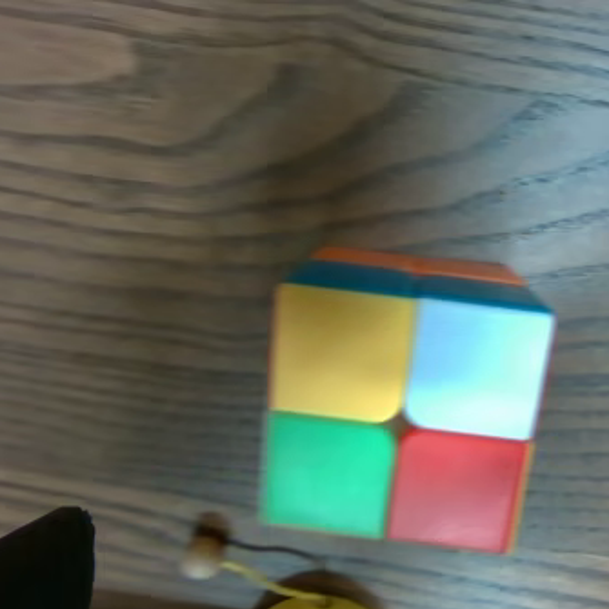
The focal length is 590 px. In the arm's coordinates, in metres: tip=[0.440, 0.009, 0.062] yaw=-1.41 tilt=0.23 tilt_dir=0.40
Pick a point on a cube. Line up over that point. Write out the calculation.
Cube: at (413, 335)
Going straight down, the gripper lands at: (386, 485)
Offset right in the picture ≈ 0.004 m
Offset up in the picture ≈ 0.029 m
Picture right, in the arm's axes = (cos(yaw), sin(yaw)) = (cos(-1.41), sin(-1.41)) = (0.160, -0.987)
Picture up, in the arm's axes = (-sin(yaw), cos(yaw)) = (0.987, 0.160)
Move = offset right × picture right + offset up × picture up = 0.004 × (0.160, -0.987) + 0.029 × (0.987, 0.160) = (0.029, 0.001) m
Target = tip + move = (0.440, 0.009) + (0.029, 0.001) = (0.469, 0.010) m
Length of the move = √(0.029² + 0.001²) = 0.029 m
Lined up before the move (within 0.02 m)? 0.029 ≥ 0.02, so no
